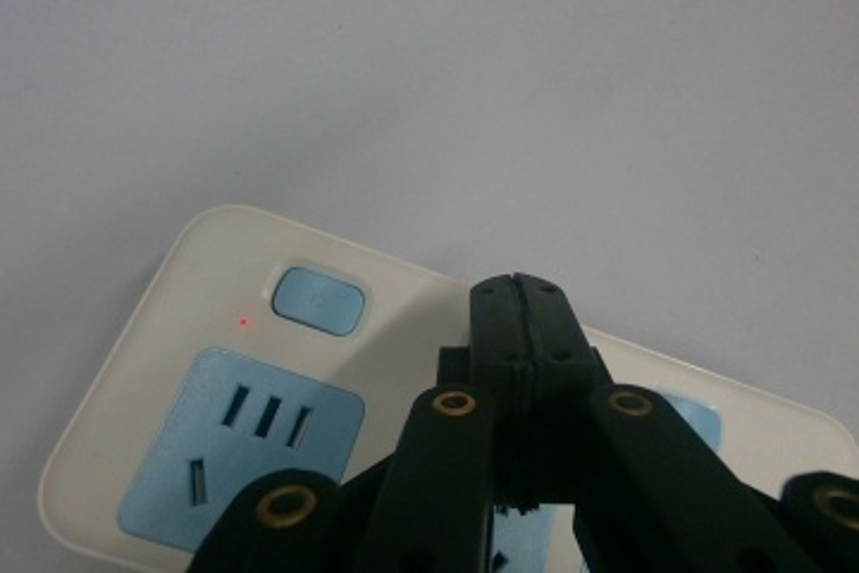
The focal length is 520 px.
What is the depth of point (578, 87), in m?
0.182
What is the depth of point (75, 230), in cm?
13.1
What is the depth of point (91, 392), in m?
0.095
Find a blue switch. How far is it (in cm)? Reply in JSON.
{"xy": [318, 299], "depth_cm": 10.9}
